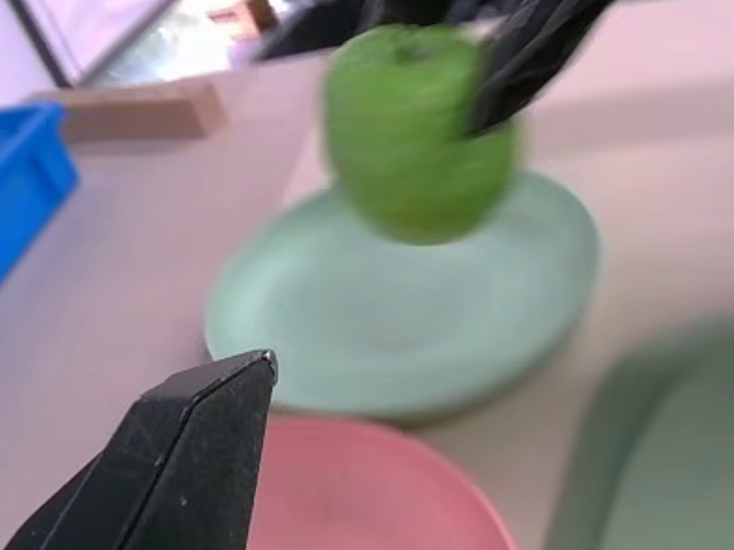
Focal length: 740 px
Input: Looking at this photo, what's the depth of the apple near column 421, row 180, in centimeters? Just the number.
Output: 22.5
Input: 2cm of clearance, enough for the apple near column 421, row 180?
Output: no
